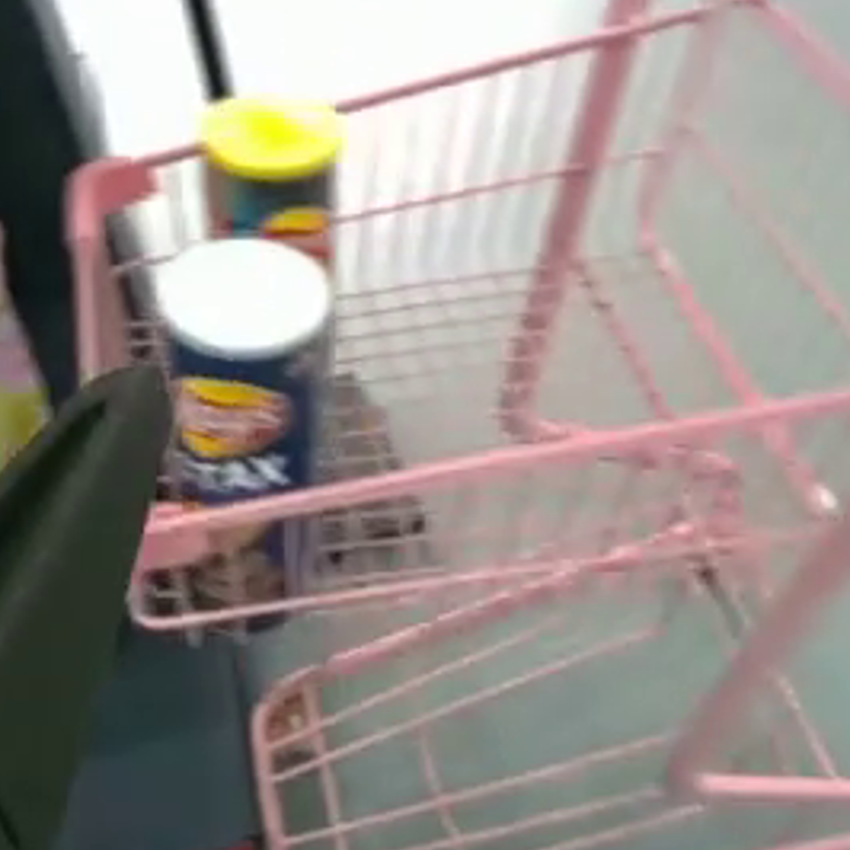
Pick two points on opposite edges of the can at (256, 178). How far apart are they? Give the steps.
Physical size ≈ 5.9 cm
Edges: (208, 175), (332, 185)
Size in pixels = √((332 - 208)² + (185 - 175)²) = 124 px
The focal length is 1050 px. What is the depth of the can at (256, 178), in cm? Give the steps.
Distance = focal length · physical size / size in pixels = 1050 · 5.9 / 124 = 50.0 cm
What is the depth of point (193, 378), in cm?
41.3
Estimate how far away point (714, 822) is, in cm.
108.9
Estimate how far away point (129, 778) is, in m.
1.03
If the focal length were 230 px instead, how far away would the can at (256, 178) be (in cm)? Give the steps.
Distance = focal length · physical size / size in pixels = 230 · 5.9 / 124 = 10.9 cm
